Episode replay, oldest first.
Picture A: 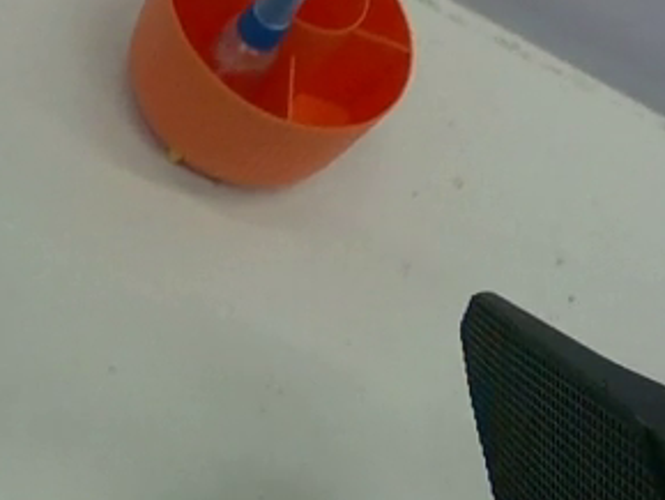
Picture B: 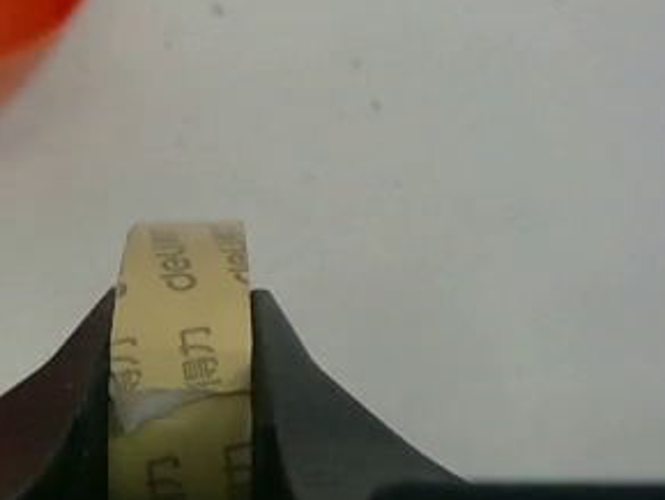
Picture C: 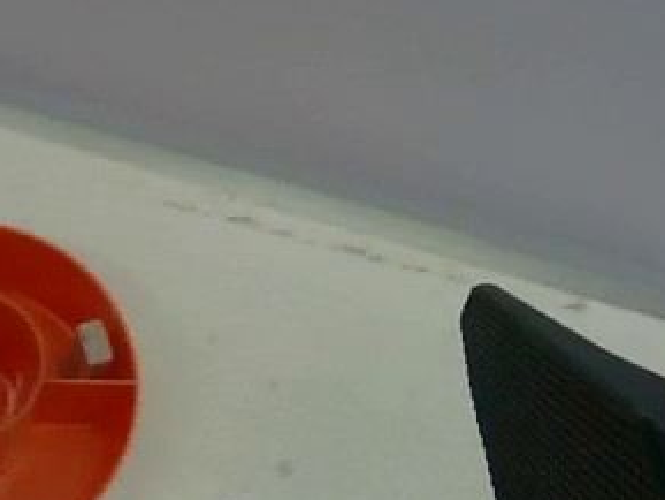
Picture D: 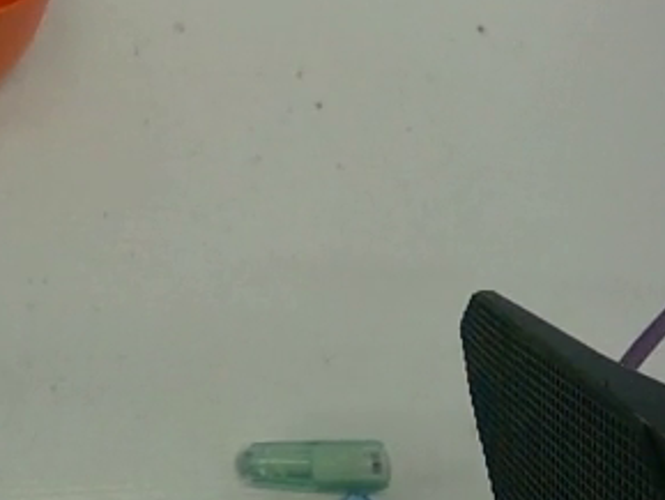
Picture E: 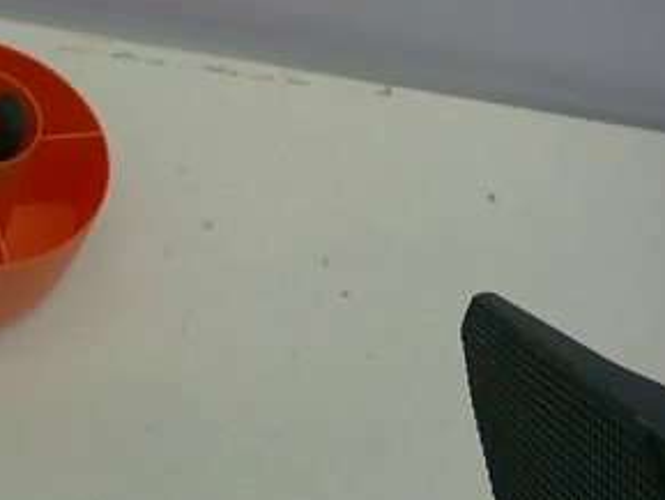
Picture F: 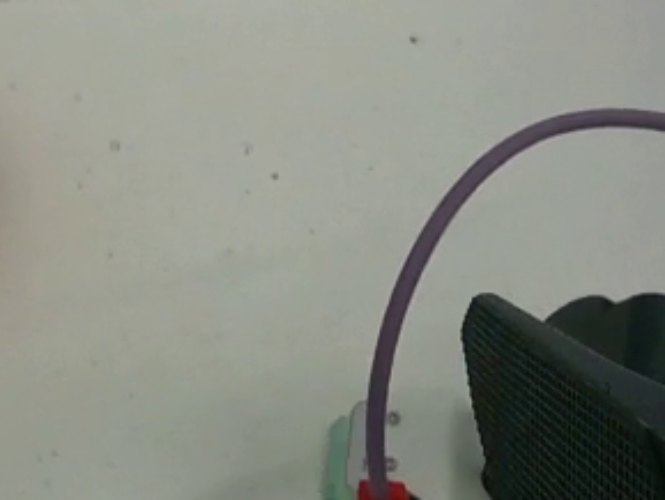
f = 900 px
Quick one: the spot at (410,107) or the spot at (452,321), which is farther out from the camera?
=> spot at (410,107)
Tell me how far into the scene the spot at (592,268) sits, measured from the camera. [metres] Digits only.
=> 0.639
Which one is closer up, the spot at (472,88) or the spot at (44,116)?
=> spot at (44,116)
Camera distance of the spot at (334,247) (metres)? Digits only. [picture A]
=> 0.550
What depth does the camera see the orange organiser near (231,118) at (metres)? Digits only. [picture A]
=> 0.450
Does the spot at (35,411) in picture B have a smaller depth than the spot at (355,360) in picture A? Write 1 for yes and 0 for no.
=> 1
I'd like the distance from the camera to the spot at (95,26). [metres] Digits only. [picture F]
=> 0.625
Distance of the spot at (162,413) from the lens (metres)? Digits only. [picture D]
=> 0.469
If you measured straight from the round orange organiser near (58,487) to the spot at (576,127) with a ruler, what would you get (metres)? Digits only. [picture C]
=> 0.334
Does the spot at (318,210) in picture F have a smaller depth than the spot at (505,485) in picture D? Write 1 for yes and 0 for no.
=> 0
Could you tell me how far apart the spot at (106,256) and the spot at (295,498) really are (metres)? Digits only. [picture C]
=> 0.171
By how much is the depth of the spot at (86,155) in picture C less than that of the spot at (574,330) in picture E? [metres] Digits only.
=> 0.188
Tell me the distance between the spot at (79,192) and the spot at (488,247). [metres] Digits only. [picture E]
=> 0.348
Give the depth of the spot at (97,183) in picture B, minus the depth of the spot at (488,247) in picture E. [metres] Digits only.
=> -0.300
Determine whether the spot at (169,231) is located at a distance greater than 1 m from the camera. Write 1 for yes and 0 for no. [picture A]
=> 0
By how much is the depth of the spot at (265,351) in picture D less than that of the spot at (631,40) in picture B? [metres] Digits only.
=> 0.146
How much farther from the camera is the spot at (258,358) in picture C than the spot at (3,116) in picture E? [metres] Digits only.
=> 0.097
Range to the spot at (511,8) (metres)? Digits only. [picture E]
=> 0.772
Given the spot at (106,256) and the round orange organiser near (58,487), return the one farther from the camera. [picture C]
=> spot at (106,256)
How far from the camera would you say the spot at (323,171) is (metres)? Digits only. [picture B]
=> 0.496
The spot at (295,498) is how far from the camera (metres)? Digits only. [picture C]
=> 0.489
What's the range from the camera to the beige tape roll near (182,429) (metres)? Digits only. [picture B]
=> 0.117
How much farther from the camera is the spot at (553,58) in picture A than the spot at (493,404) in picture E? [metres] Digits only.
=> 0.592
